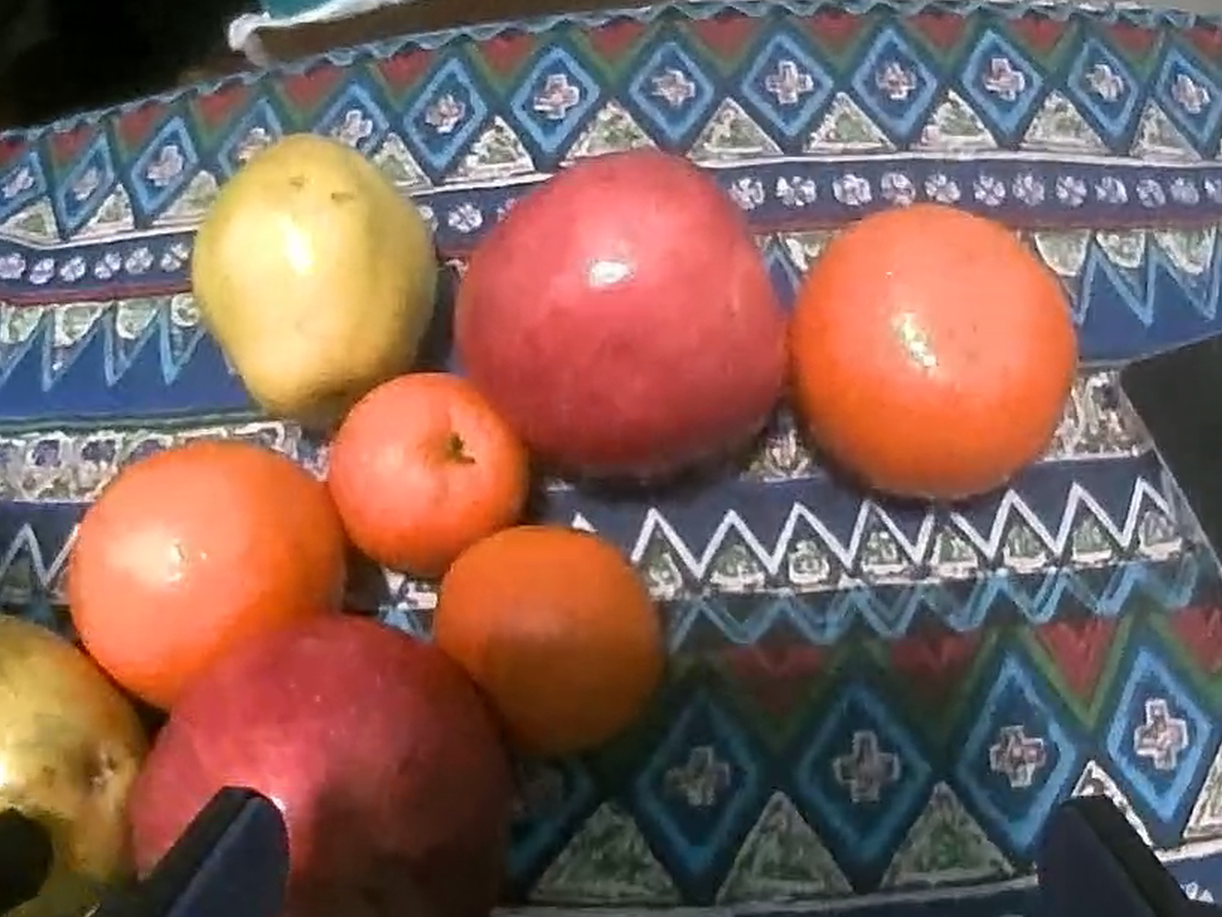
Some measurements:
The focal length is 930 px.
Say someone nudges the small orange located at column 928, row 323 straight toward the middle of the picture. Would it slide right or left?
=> left
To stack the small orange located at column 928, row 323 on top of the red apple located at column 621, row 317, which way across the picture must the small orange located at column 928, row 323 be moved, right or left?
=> left
